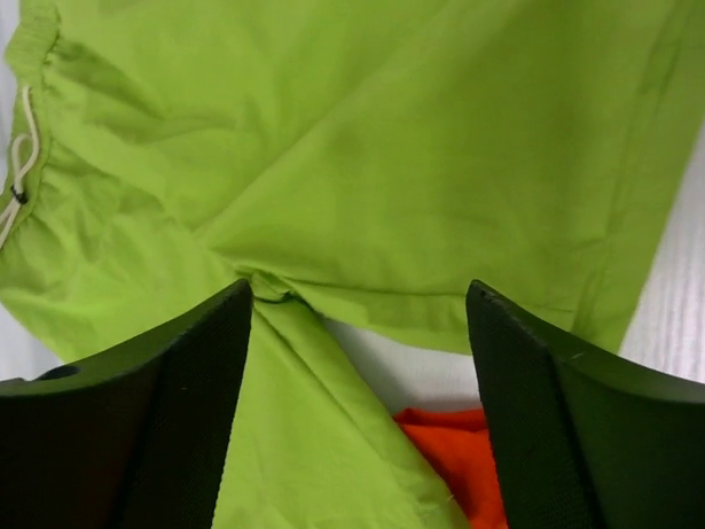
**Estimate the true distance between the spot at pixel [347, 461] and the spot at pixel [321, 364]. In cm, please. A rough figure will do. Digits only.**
8

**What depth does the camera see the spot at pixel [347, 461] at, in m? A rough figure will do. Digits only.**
0.32

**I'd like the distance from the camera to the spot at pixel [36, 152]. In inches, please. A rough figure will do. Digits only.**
18

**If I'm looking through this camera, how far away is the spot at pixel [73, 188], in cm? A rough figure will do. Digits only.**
44

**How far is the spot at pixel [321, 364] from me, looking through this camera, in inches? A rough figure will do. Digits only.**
12

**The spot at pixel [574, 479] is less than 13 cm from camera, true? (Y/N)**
Y.

